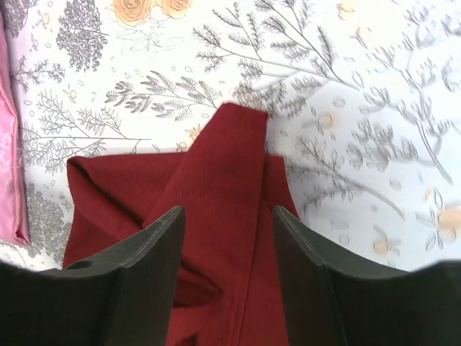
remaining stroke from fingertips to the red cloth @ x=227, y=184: 0.047 m
